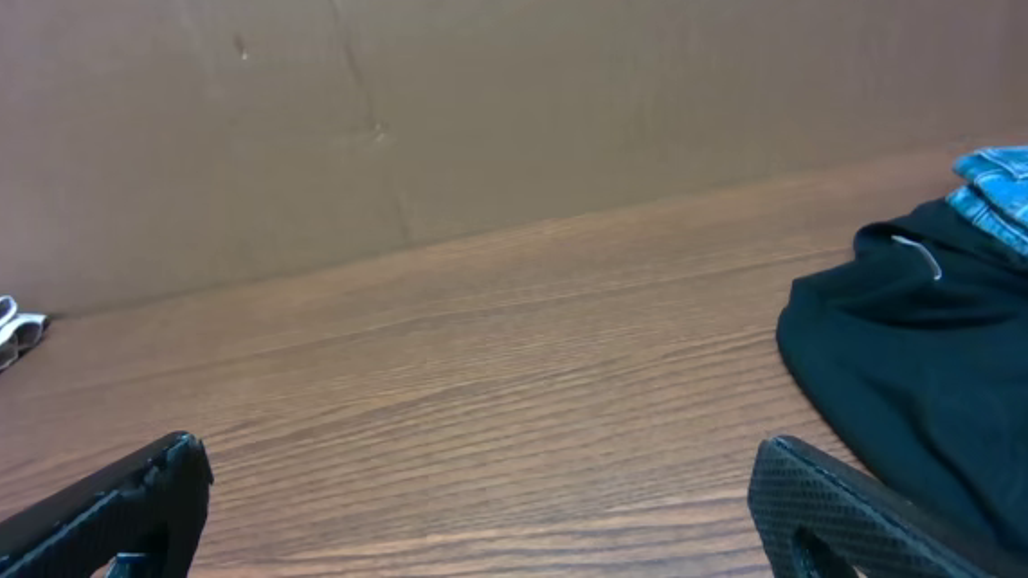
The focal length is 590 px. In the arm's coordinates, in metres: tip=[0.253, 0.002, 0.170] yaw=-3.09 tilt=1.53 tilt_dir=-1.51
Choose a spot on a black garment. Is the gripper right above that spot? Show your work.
Black garment: at (922, 355)
Spot straight below the gripper: below the image
Gap right in the image ≈ 0.211 m
Gap up in the image ≈ 0.191 m
Image right, in the arm's axes = (cos(yaw), sin(yaw)) = (cos(-3.09), sin(-3.09)) = (-0.999, -0.052)
Image up, in the arm's axes = (-sin(yaw), cos(yaw)) = (0.052, -0.999)
Move = gap right × image right + gap up × image up = 0.211 × (-0.999, -0.052) + 0.191 × (0.052, -0.999) = (-0.201, -0.202) m
Target = tip + move = (0.253, 0.002) + (-0.201, -0.202) = (0.052, -0.200) m
Distance to move = √((-0.201)² + (-0.202)²) = 0.285 m
Lined up (within 0.02 m)? 0.285 ≥ 0.02, so no
